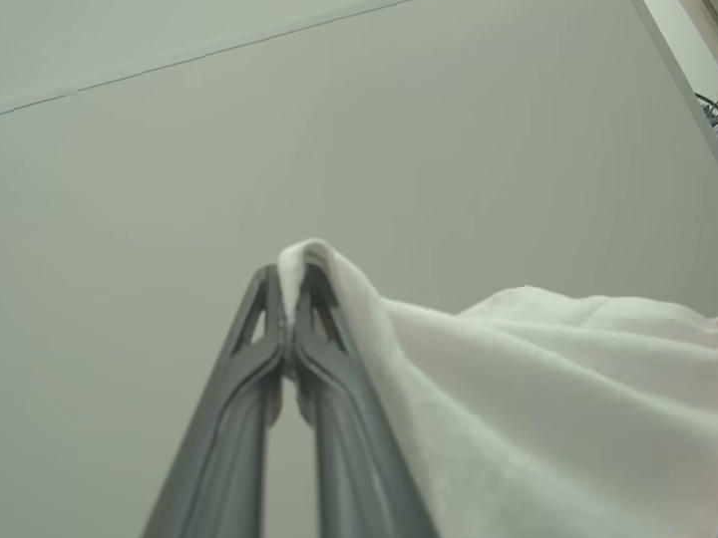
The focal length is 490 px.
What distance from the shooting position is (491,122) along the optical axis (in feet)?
1.968

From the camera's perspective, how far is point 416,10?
60.0 centimetres

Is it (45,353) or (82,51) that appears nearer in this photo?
(45,353)

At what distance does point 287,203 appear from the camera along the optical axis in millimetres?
512

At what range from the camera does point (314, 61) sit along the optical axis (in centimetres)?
55.0

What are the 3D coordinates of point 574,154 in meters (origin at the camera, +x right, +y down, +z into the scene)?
(0.253, -0.137, 0.625)

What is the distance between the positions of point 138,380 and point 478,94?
497mm

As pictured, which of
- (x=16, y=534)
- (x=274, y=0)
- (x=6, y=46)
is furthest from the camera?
(x=274, y=0)

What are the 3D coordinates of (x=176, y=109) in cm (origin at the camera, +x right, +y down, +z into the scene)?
(-19.6, -17.4, 49.3)

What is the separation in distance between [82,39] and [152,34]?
3.02 inches

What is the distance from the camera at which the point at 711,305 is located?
64.7 cm

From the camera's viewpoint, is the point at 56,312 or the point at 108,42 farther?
the point at 108,42

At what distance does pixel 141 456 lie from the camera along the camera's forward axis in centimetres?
42.3

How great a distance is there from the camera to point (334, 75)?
0.554m

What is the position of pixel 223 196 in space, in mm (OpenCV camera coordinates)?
(-141, -76, 493)

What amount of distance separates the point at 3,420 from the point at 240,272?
0.259 metres

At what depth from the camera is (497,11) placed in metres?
0.632

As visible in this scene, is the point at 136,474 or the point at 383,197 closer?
the point at 136,474

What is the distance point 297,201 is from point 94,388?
0.901ft

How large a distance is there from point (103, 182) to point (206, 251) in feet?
0.425

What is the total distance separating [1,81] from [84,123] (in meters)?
0.102

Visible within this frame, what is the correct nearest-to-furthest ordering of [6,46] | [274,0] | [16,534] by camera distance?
[16,534] < [6,46] < [274,0]

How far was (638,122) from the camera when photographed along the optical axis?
66.1 cm
